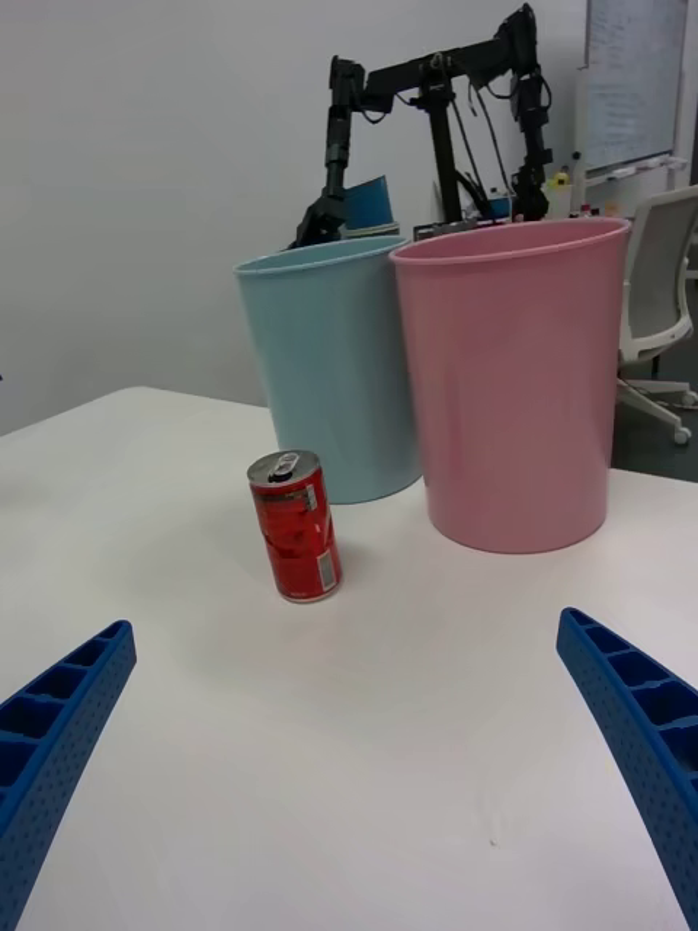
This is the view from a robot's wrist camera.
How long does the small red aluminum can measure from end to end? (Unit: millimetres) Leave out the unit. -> 112
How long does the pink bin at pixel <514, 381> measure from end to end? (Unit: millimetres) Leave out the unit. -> 268
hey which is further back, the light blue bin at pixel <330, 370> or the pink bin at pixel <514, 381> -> light blue bin
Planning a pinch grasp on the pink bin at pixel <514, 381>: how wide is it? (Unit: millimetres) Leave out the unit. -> 144
